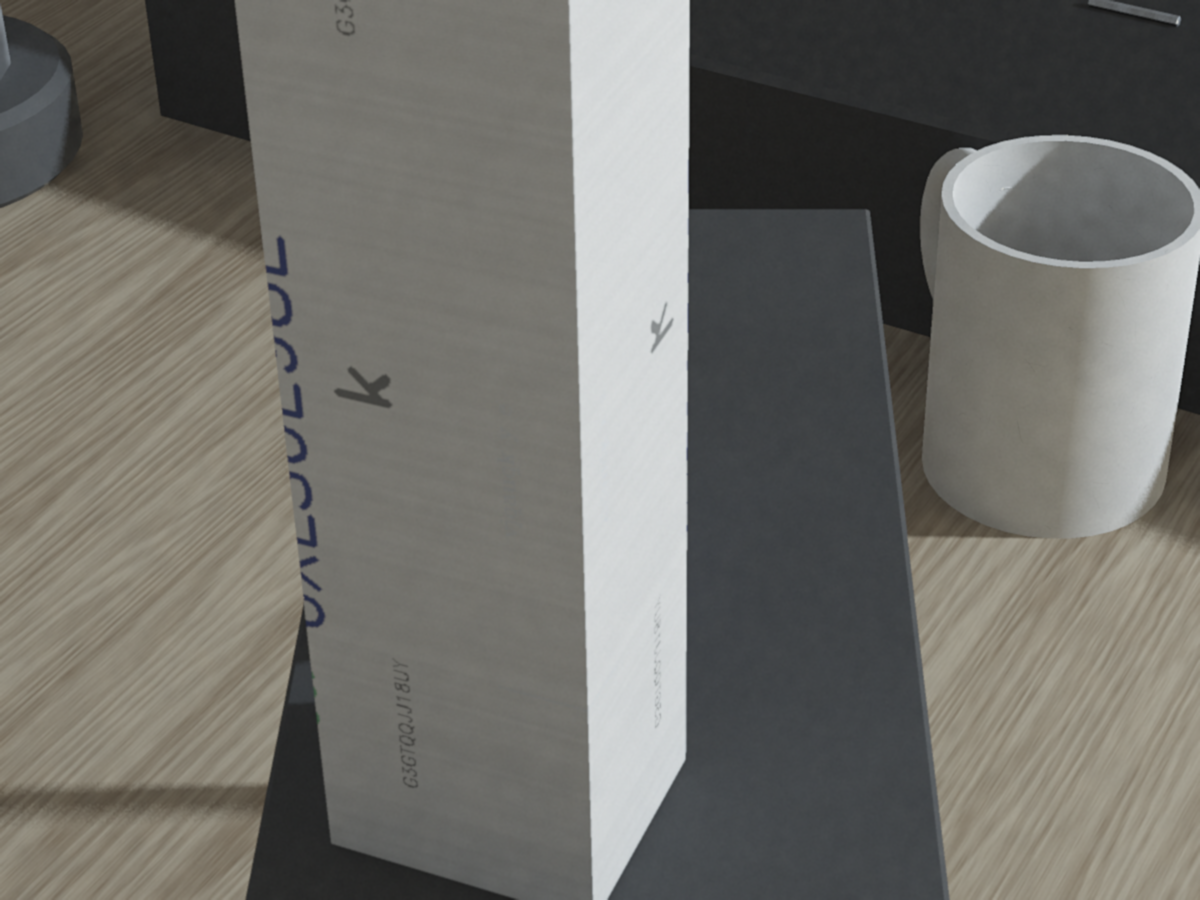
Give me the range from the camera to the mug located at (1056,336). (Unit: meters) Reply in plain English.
About 0.659 m.

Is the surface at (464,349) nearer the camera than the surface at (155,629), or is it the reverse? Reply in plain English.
The surface at (464,349) is the nearer one.

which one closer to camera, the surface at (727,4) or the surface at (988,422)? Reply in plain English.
Pretty sure it's the surface at (988,422).

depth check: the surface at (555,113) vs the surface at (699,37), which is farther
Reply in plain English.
It's the surface at (699,37).

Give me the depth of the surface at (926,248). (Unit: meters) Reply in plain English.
The depth is 0.750 m.

